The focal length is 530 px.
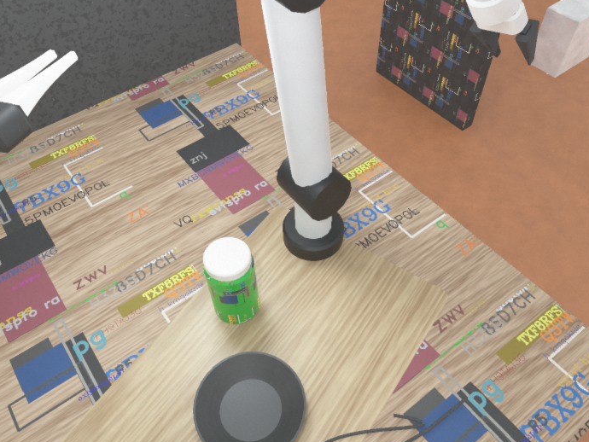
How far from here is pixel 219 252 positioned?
2.288 feet

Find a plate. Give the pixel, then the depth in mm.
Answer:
[249, 408], 697 mm

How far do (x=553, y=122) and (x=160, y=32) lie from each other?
1.550 m

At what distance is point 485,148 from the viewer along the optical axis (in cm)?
192.7

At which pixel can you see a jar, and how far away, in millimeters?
[231,280], 684 millimeters

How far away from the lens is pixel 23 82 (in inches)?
25.01

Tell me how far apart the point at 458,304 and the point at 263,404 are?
0.322 meters

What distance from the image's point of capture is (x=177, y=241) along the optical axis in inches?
34.42

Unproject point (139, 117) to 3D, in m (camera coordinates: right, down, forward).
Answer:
(-0.316, -0.212, 1.073)

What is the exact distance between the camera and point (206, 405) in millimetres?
690

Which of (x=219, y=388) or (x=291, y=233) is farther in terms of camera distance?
(x=291, y=233)

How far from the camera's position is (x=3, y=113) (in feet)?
1.764

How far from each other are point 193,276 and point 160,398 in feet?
0.638

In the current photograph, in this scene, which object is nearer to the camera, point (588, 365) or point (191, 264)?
point (588, 365)

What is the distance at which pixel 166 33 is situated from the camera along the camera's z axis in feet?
3.609

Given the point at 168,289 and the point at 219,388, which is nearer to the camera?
the point at 219,388

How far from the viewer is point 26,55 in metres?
0.951

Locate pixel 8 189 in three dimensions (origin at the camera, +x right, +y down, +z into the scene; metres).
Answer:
(-0.521, -0.057, 0.956)

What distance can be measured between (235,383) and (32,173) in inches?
22.72
